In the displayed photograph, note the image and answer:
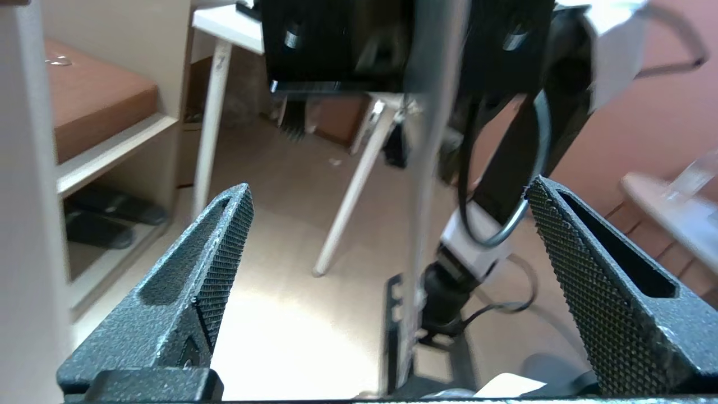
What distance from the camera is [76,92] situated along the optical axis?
31.02 inches

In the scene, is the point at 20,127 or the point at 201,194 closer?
the point at 20,127

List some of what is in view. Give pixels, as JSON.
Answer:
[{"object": "sign", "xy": [426, 168]}]

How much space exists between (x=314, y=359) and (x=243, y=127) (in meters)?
1.276

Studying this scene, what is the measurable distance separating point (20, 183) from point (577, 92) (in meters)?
0.546

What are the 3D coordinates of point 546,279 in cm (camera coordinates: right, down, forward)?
(99.5, 37.8, 192.8)

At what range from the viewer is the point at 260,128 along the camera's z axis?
1.956 m

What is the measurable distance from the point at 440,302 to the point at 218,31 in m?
0.766

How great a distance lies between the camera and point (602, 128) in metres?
1.944

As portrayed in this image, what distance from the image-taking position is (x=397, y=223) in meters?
1.865

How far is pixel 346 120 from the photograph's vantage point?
2.122m

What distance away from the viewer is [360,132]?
2.164m

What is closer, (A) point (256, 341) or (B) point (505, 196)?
(B) point (505, 196)

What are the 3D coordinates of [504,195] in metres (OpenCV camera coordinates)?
(0.195, -0.017, 0.488)

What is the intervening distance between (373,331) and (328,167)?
982mm

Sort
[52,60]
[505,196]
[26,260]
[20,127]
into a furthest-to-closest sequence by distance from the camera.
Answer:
1. [52,60]
2. [505,196]
3. [26,260]
4. [20,127]

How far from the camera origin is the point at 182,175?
1.371m

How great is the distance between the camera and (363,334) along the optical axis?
124.3cm
